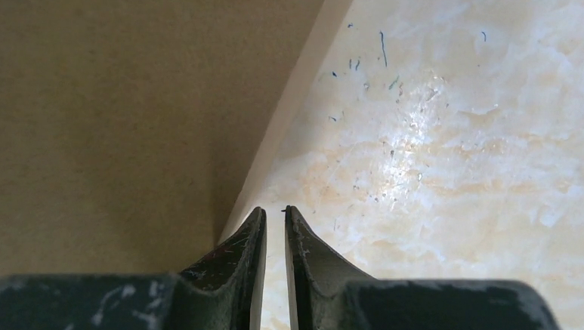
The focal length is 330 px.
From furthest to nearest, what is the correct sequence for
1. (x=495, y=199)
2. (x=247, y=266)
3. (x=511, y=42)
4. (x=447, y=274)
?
1. (x=447, y=274)
2. (x=495, y=199)
3. (x=511, y=42)
4. (x=247, y=266)

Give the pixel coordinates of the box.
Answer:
[100,112]

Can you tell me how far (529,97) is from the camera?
0.23 meters

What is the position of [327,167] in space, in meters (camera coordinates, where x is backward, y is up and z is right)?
(-0.275, -0.002, 0.029)

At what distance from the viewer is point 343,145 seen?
266 mm

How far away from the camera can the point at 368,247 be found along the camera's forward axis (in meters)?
0.29

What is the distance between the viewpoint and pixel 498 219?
0.27m

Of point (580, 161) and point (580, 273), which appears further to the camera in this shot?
point (580, 273)

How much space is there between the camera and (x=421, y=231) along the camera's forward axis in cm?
28.0

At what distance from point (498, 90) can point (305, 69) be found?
0.453ft

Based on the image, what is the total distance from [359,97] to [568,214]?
0.19 metres

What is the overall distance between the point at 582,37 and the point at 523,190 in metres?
0.11

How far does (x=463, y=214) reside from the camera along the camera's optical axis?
0.27m

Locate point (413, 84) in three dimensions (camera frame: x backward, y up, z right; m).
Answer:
(-0.242, 0.059, 0.089)

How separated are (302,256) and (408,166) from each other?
0.20 metres

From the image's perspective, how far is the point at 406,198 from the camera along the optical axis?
0.894 ft

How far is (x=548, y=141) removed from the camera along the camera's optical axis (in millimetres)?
240
